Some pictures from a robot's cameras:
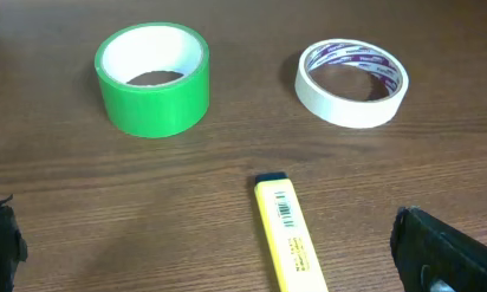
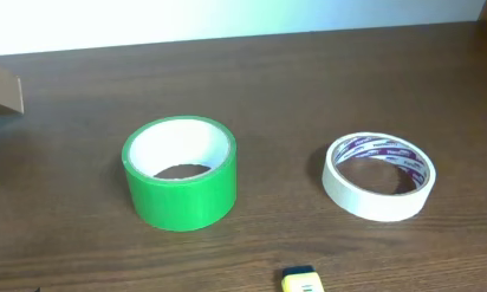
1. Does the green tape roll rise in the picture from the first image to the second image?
no
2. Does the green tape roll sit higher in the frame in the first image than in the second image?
yes
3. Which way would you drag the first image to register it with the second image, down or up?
down
